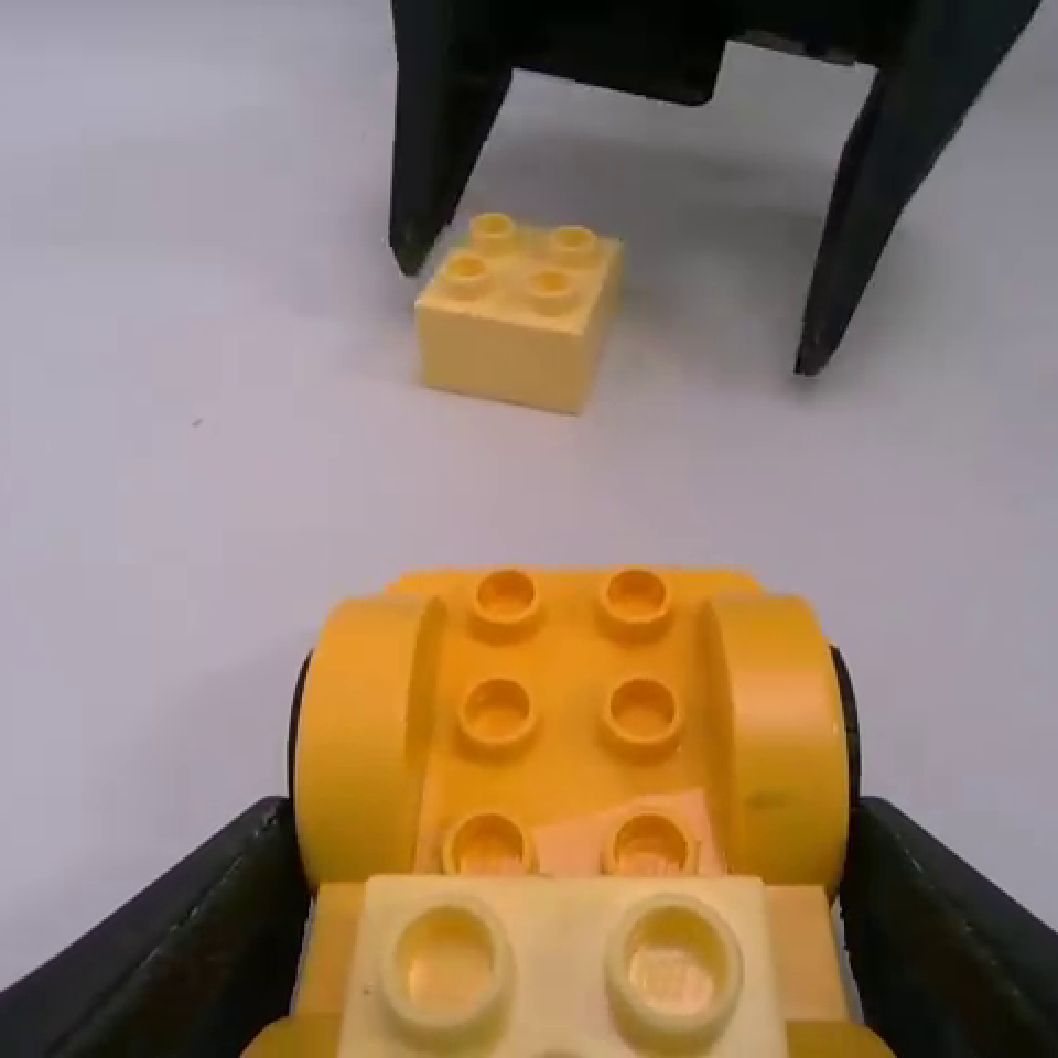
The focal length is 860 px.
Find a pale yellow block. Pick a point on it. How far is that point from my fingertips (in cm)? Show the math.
Where the fingertips would meet: at (563, 849), depth ≈ 9.5 cm
Pale yellow block: at (600, 968), depth ≈ 6.3 cm
Ahead = object depth − fingertip depth = 6.3 − 9.5 = -3.2 cm
Right of the fingertips ≈ 0.3 cm
Down from the fingertips ≈ -0.3 cm
Straight-line distance = √(ahead² + right² + down²) = √((-3.2)² + 0.3² + (-0.3)²) = 3.2 cm
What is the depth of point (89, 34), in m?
0.28
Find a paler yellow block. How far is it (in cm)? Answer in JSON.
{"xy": [519, 303], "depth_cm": 16.0}
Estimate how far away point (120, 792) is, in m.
0.11
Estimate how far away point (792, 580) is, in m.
0.14
